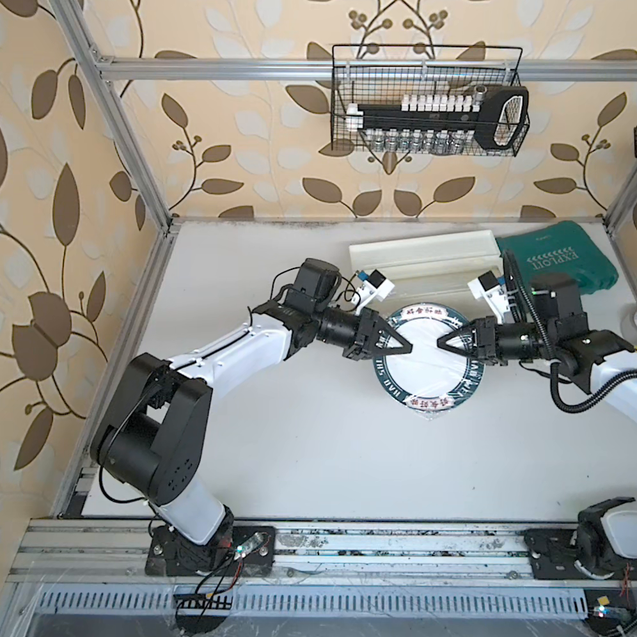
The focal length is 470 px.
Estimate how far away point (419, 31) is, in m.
0.894
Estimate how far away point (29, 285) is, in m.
0.786
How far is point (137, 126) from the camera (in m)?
1.059
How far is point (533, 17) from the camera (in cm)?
87.5
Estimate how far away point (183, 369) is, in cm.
49.5
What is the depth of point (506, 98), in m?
0.824
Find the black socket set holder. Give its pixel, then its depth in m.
(496, 117), 0.856 m
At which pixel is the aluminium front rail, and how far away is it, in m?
(41, 554), 0.767 m
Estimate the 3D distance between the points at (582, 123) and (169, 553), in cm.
115.2
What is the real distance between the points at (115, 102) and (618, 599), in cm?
128.8
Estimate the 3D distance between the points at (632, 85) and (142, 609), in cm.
129.0
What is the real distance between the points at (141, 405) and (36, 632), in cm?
49.8
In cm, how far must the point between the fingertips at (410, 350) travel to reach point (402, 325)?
4.2
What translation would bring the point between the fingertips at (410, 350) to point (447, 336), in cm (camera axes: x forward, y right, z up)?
-1.2, 5.8, 2.4
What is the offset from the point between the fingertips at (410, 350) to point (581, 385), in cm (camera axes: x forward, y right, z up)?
-16.8, 20.2, -1.6
